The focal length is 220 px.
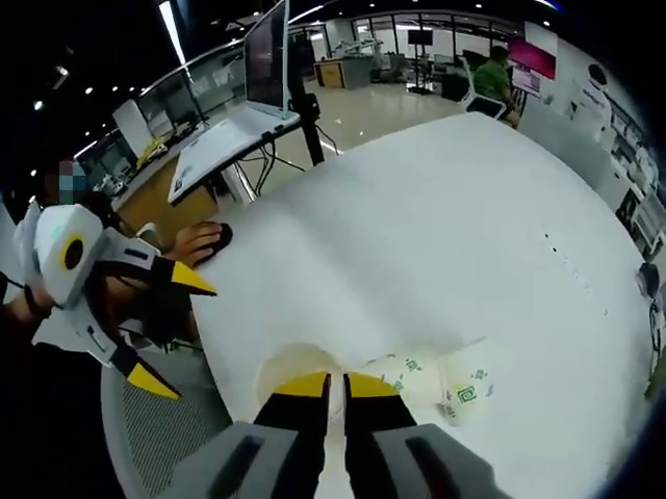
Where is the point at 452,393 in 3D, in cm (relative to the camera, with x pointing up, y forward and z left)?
(-12.0, 16.1, -11.1)

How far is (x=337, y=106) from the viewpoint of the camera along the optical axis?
107.21 inches

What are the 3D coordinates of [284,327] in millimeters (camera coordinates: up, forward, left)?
(-83, 282, 67)

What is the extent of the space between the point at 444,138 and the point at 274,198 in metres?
0.498

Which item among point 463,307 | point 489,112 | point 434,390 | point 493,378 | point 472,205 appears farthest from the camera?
point 489,112

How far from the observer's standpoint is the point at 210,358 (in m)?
0.271

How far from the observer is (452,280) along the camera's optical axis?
0.905 feet

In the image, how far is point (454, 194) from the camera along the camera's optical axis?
0.363 meters

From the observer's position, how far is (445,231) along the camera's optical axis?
0.322 meters

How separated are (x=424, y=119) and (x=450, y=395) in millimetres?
2967

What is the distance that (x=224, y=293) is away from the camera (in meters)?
0.329

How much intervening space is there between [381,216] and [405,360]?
246mm

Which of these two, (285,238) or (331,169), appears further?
(331,169)

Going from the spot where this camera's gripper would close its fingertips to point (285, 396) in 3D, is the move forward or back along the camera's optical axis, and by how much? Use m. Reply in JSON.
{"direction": "back", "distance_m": 0.048}

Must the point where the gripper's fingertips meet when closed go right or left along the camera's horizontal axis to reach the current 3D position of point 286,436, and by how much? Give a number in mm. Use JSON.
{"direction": "left", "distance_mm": 26}

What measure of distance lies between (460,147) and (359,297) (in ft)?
1.676

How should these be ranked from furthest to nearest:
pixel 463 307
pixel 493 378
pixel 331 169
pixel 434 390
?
pixel 331 169 → pixel 463 307 → pixel 493 378 → pixel 434 390

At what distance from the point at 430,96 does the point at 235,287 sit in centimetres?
433.9

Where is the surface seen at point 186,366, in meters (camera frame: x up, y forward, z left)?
(-0.153, 0.255, 0.227)

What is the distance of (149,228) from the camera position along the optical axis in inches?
30.73

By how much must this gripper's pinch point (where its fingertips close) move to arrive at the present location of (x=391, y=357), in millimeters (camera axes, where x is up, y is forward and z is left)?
(-33, 68, -44)

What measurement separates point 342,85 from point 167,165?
147.19 inches

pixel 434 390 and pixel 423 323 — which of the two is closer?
pixel 434 390

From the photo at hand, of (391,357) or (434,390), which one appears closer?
(434,390)

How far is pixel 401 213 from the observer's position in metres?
0.356

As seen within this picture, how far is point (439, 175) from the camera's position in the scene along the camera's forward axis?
40.0cm

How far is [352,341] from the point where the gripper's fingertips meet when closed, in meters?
0.136
